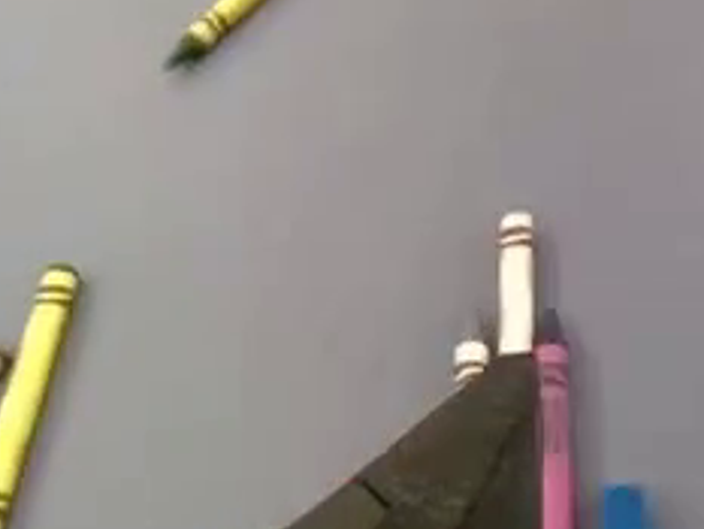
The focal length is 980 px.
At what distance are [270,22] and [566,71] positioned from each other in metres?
0.11

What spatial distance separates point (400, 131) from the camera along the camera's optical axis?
30.3cm

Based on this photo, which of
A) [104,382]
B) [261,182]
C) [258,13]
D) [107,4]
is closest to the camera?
[104,382]

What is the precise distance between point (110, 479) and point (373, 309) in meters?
0.08

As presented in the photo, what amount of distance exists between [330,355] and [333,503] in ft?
0.61

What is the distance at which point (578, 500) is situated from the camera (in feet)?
0.71

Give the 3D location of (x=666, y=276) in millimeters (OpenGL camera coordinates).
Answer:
(80, -3, -242)

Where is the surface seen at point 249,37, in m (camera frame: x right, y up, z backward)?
(-0.033, 0.078, -0.354)

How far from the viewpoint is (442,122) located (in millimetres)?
300

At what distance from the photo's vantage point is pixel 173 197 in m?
0.32

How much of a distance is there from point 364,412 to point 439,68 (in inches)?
4.82

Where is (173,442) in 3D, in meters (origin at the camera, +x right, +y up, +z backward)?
(-0.042, -0.044, -0.261)

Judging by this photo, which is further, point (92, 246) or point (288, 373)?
point (92, 246)

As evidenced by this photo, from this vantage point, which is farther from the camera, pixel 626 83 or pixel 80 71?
pixel 80 71

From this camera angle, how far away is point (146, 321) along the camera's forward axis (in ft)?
0.95

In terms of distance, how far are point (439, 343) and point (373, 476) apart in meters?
0.18

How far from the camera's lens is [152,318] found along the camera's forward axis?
28.9 centimetres

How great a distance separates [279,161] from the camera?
311 millimetres

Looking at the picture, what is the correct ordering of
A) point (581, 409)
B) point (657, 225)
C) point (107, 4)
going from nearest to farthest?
point (581, 409)
point (657, 225)
point (107, 4)

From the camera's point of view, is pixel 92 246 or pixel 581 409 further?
pixel 92 246

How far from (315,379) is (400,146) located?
0.261ft

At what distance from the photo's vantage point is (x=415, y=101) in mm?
309

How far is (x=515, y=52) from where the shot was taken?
30.9 cm
